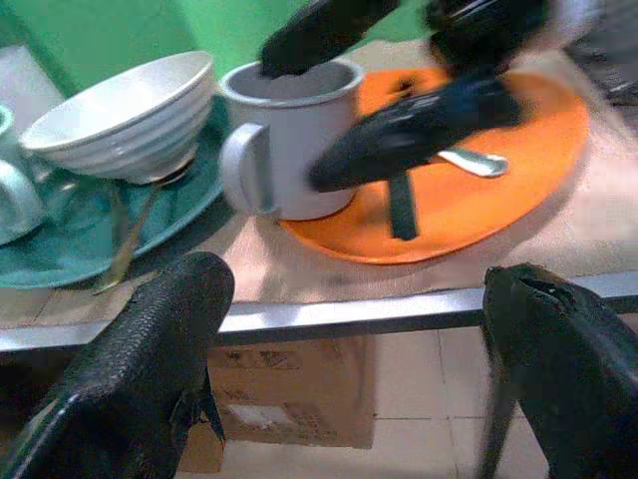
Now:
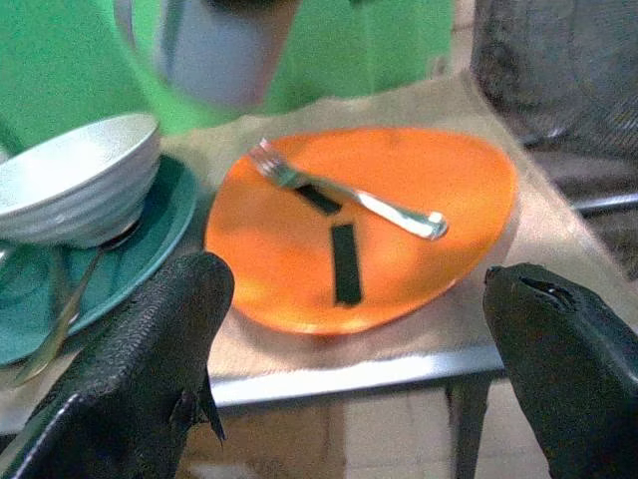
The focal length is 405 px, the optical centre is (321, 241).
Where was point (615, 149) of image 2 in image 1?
out of view
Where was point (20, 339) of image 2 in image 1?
[87, 264]
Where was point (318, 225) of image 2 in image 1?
hidden
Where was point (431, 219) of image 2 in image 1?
[492, 159]
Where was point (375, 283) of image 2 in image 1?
[431, 220]
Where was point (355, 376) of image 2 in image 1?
[409, 307]
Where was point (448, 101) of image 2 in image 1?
hidden
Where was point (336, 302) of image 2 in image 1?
[391, 235]
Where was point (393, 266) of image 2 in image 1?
[448, 205]
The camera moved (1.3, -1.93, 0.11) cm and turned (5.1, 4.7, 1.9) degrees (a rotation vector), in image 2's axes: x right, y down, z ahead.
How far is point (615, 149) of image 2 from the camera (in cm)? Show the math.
Match in image 1: out of view, so can't triangulate
Depth by eye: about 67.8 cm
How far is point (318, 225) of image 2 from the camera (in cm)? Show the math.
Match in image 1: hidden, so can't triangulate
Depth by eye: about 30.7 cm
